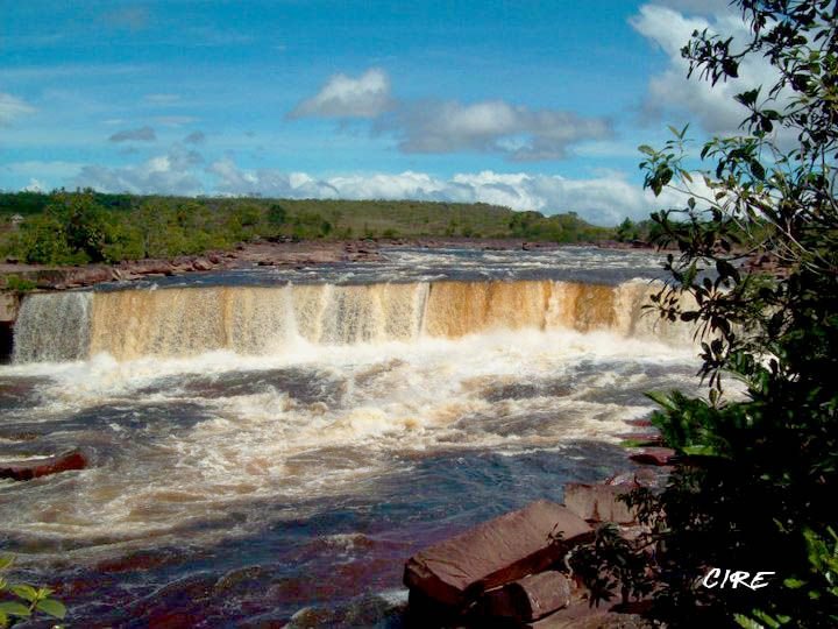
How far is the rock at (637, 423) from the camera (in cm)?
1219.9
